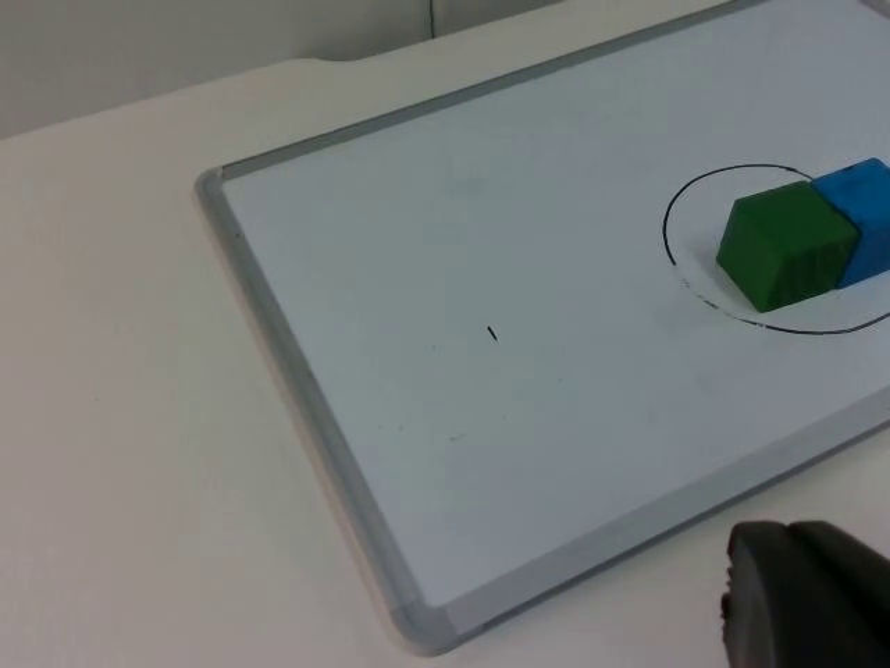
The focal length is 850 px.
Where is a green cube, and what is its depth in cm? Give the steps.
Pixel: (786, 247)
Edges: (771, 191), (804, 300)
Size in pixels = √((804 − 771)² + (300 − 191)²) = 114 px
Real size ≈ 6.7 cm
Depth = focal length × real size / size in pixels = 850 × 6.7 / 114 = 50.0 cm
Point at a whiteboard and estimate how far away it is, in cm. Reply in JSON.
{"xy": [533, 393], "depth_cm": 48.0}
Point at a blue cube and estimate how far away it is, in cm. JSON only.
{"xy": [857, 191], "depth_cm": 49.9}
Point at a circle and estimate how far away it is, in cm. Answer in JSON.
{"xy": [697, 215], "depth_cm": 56.8}
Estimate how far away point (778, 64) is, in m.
0.68
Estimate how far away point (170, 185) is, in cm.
62.2
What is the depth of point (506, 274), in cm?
54.1
